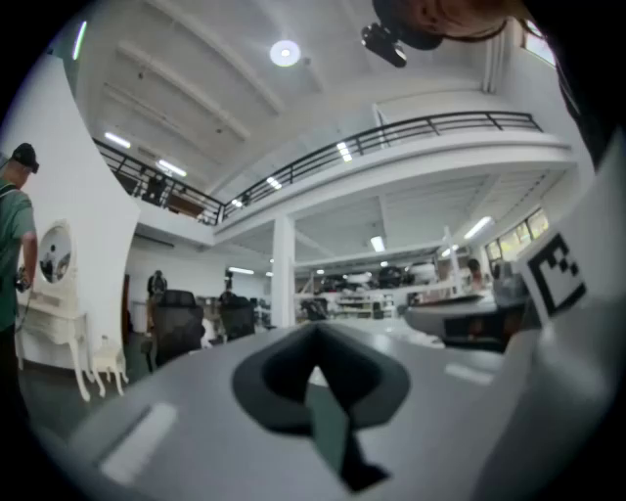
- Which one is more distant from the lens: the spot at pixel (433,250) or the spot at pixel (222,204)?
Options: the spot at pixel (433,250) | the spot at pixel (222,204)
- the spot at pixel (222,204)
- Which one is more distant from the lens: the spot at pixel (342,115) or the spot at pixel (215,235)?
Options: the spot at pixel (342,115) | the spot at pixel (215,235)
- the spot at pixel (215,235)
- Which one is more distant from the lens: the spot at pixel (245,120) or the spot at pixel (424,267)?
Options: the spot at pixel (245,120) | the spot at pixel (424,267)
- the spot at pixel (245,120)
